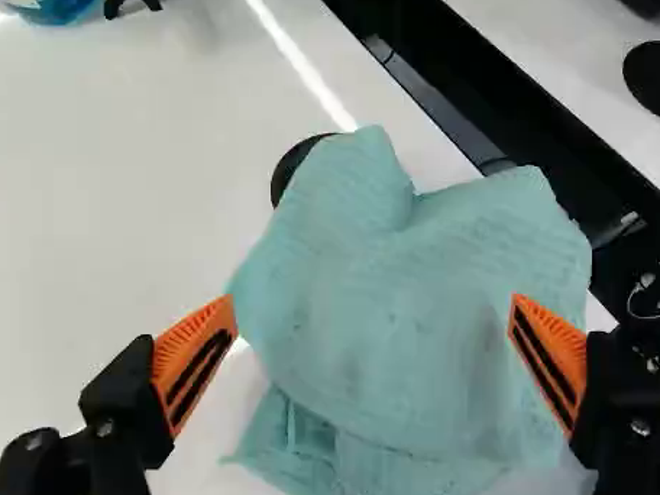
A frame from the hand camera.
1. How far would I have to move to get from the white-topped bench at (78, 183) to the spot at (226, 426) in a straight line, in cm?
Approx. 20.8 cm.
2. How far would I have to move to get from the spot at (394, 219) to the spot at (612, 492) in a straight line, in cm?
Approx. 13.4 cm.
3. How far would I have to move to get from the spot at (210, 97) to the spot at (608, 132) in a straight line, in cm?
Approx. 31.7 cm.
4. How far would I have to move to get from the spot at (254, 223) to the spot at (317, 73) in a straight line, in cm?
Approx. 14.2 cm.
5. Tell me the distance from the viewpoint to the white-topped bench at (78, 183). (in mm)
Approx. 276 mm.
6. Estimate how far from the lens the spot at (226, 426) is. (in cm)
Approx. 21.2 cm.
